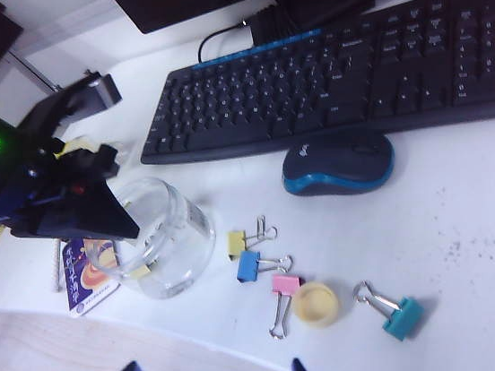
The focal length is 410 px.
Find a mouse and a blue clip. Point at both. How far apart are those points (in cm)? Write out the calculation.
Mouse: pixel (341, 162), depth ≈ 32.9 cm
Blue clip: pixel (249, 266), depth ≈ 35.0 cm
Gap across the image ≈ 11.5 cm
Depth gap = 35.0 - 32.9 = 2.1 cm
Straight-line distance = √(gap across the image² + depth gap²) = √(11.5² + 2.1²) = 11.7 cm
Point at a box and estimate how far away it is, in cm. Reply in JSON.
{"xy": [158, 239], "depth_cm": 35.0}
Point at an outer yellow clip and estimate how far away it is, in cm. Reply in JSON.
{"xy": [236, 245], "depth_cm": 37.1}
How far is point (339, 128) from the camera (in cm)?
36.8
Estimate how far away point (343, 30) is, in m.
0.42
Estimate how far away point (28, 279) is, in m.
0.53
